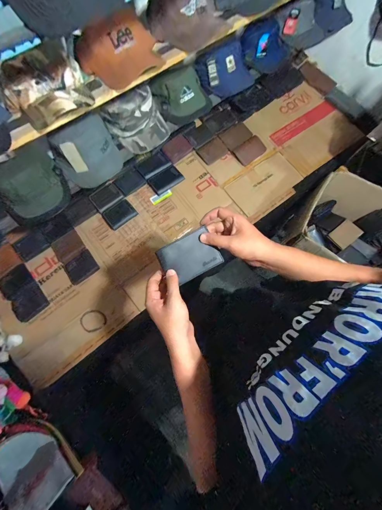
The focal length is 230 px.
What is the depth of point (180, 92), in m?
0.720
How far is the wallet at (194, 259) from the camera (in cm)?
45.8
